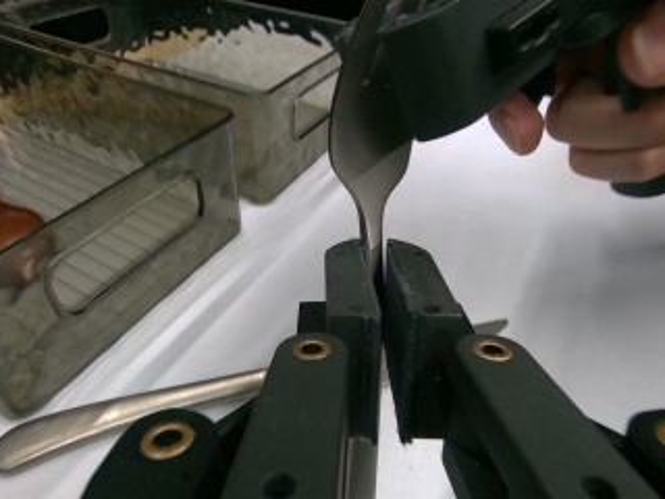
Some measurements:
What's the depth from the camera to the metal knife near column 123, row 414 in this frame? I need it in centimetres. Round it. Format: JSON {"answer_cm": 19}
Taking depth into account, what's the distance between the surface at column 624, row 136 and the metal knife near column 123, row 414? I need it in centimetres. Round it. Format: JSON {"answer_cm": 22}
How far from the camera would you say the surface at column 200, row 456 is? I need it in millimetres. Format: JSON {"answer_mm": 54}
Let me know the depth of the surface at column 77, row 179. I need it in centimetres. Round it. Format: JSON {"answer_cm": 31}
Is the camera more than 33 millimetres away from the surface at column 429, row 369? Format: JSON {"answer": true}
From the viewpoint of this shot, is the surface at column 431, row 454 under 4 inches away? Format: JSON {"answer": false}
